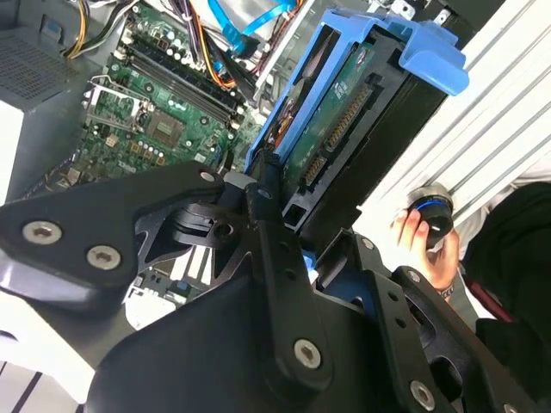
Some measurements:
1. What's the distance to the point at (287,55) from the camera position? A rough figure will do. Tell me briefly.
The camera sees the point at (287,55) at a depth of 395 mm.
2. What's the distance from my viewpoint to the point at (97,204)? A rough figure will do. Tell me briefly.
The depth of the point at (97,204) is 77 mm.
3. Could you tell me how far apart the point at (438,311) and the point at (287,55) really are? A rough figure will do. Tell me briefly.
The distance separating the point at (438,311) and the point at (287,55) is roughly 357 mm.
4. What depth does the camera see the point at (228,228) at? A rough figure will do. Tell me briefly.
Looking through the camera, the point at (228,228) is about 109 mm away.
5. How far away from the viewer does the point at (385,346) sit? A rough figure will do. Tell me briefly.
The point at (385,346) sits 75 mm from the camera.
